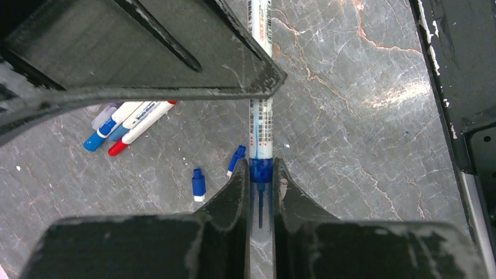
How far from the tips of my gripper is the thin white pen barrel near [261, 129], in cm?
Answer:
3.3
